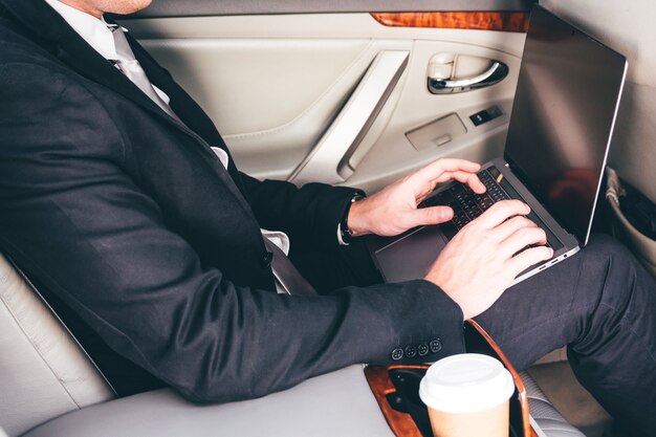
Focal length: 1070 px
Say which is nearer to the lens: the laptop keyboard or the white plastic cup lid. Answer in JSON. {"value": "white plastic cup lid"}
How long is the laptop computer in reality? Give it in m. Answer in JSON. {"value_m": 0.39}
how long the white plastic cup lid is? Give it in m. Answer in JSON. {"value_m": 0.09}
